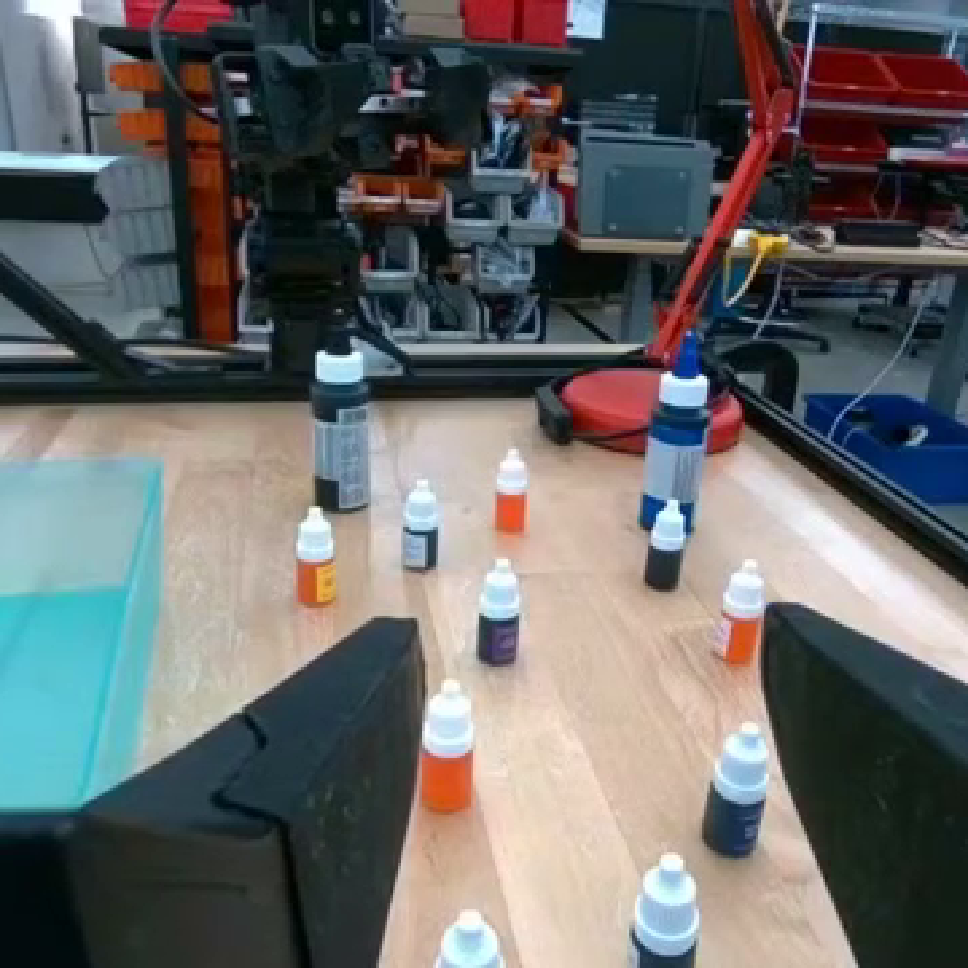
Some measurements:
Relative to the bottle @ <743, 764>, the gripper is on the left.
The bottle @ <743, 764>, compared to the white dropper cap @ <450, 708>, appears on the right side in the image.
